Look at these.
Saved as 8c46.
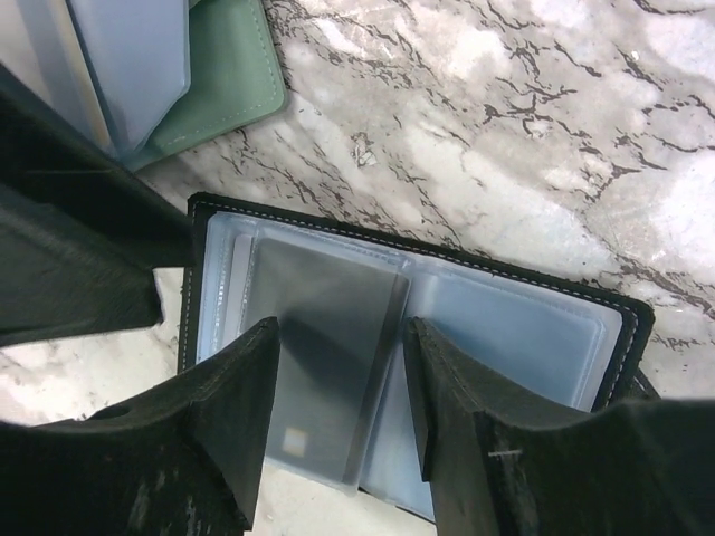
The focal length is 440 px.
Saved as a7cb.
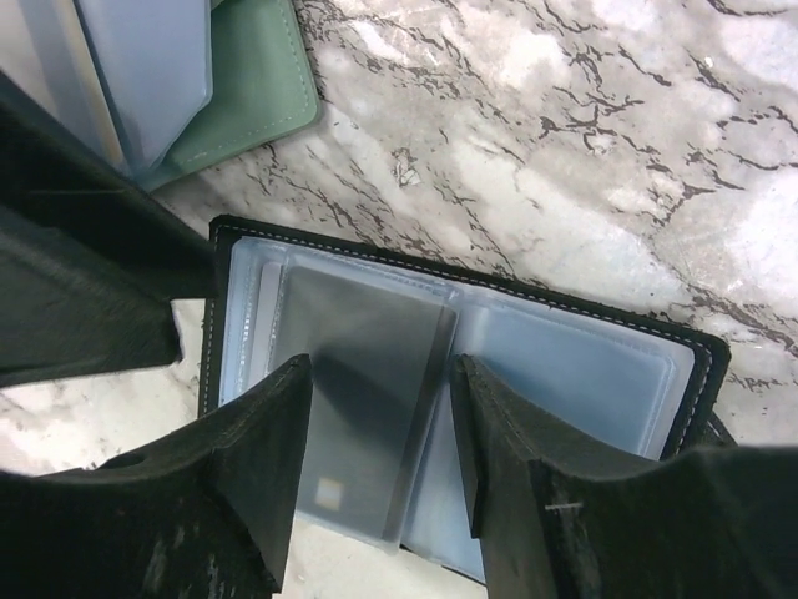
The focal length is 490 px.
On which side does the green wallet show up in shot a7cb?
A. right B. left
B
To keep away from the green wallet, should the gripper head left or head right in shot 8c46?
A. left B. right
B
